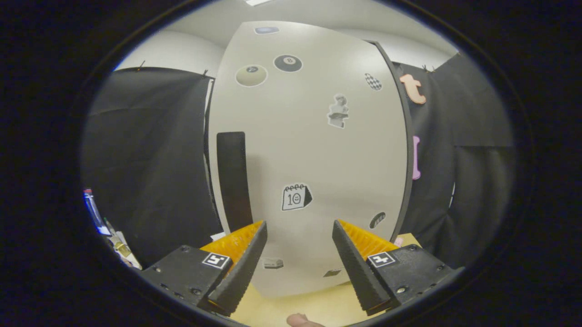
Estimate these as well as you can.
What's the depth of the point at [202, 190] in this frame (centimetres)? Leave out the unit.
92.7
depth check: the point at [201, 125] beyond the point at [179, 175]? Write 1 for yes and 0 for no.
1
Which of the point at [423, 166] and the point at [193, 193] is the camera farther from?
point at [193, 193]
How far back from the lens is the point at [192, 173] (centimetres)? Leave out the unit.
86.2
